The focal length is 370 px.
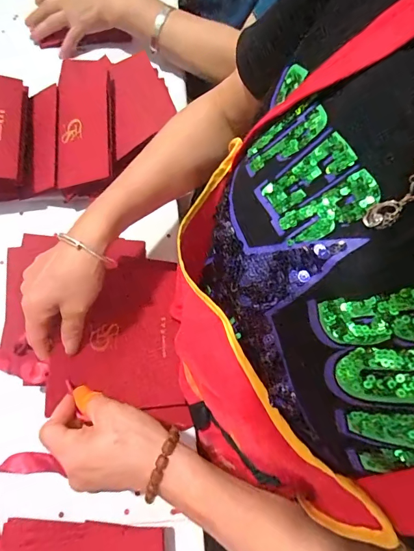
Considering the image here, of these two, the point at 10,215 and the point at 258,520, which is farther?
the point at 10,215

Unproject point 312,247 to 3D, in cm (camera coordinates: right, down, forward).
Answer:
(4.7, -1.4, 17.2)

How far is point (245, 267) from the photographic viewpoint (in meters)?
0.19

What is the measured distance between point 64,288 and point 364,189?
241mm

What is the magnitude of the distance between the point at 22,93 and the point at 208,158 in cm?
26.4

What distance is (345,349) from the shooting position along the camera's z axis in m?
0.16

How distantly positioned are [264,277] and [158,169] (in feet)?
0.60

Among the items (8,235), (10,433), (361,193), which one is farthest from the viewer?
(8,235)

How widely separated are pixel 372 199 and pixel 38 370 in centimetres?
32.6

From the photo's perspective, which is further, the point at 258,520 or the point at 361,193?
the point at 258,520

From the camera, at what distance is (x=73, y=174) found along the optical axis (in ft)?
1.79

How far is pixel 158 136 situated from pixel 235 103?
77mm

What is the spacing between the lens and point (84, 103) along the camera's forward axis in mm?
513

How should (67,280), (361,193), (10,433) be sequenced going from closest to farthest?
(361,193), (67,280), (10,433)

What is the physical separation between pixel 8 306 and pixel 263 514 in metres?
0.32

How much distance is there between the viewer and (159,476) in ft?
0.93

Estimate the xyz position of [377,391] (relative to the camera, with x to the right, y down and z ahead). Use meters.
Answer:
(0.061, 0.040, 0.146)

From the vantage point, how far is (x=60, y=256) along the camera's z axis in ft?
0.99

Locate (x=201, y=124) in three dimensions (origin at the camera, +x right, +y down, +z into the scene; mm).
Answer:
(-5, -140, 331)

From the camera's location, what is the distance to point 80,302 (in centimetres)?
31.6

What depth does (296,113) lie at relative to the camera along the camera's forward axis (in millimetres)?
183

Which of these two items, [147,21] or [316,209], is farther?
[147,21]

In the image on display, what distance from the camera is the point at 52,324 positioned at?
1.064 feet
